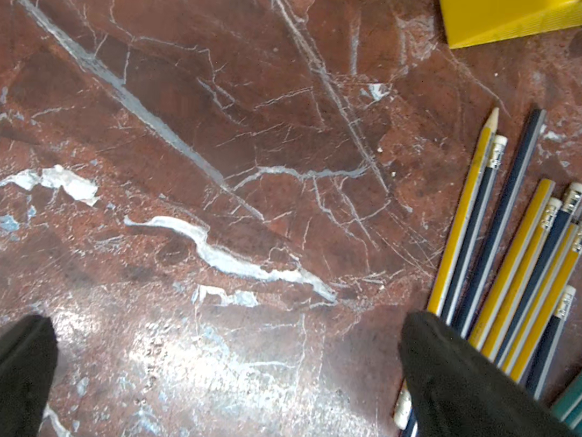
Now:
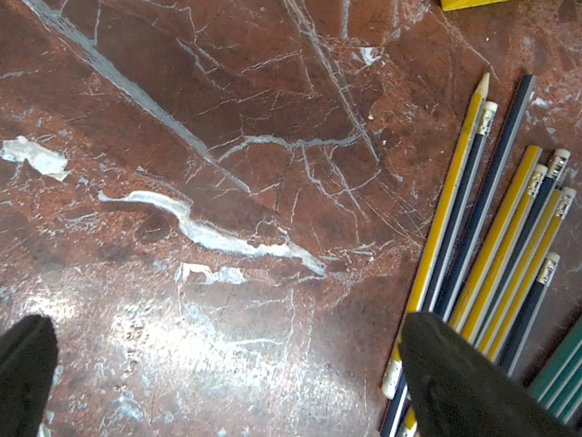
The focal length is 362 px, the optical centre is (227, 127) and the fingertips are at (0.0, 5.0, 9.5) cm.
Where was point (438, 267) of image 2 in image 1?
[449, 297]
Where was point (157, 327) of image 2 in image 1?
[175, 345]
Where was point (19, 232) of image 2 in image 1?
[53, 251]
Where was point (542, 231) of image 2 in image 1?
[558, 265]
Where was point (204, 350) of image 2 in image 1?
[218, 369]
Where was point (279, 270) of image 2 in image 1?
[291, 296]
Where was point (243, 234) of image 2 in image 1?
[257, 259]
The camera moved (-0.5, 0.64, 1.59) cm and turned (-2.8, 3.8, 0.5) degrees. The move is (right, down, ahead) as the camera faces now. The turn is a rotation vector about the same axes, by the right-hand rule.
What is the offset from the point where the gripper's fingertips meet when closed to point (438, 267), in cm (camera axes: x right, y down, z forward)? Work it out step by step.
In image 1: (449, 297)
Lens distortion: small
Corrected for the turn = (449, 297) rotated by (2.8, -3.8, -0.5) degrees = (414, 268)
Disparity in x = 414 − 438 = -24 px
Pixels from centre = 414 − 227 = 187 px
Depth = (focal length × move right − pixels from centre × move ahead) / disparity = (362 × (-0.5) − 187 × 1.59) / (-24) = (-181 − 297.33) / (-24) = -478.33 / (-24) = 19.9 cm
Right of the camera ≈ 11.6 cm
Down from the camera ≈ 7.2 cm
From the fingertips = (right, down, depth) − fingertips = (11.6, 7.2, 19.9) − (0.0, 5.0, 9.5) = (11.6, 2.2, 10.4) cm
Between the fingers? no
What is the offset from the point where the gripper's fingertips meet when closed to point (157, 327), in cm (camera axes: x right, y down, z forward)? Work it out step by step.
In image 1: (175, 345)
Lens distortion: small
Corrected for the turn = (175, 345) rotated by (2.8, -3.8, -0.5) degrees = (154, 324)
Disparity in x = 154 − 157 = -3 px, too small to triangulate
Estimated depth ≈ 18.5 cm
Right of the camera ≈ -3.6 cm
Down from the camera ≈ 9.5 cm
From the fingertips = (right, down, depth) − fingertips = (-3.6, 9.5, 18.5) − (0.0, 5.0, 9.5) = (-3.6, 4.5, 9.0) cm
Between the fingers? no
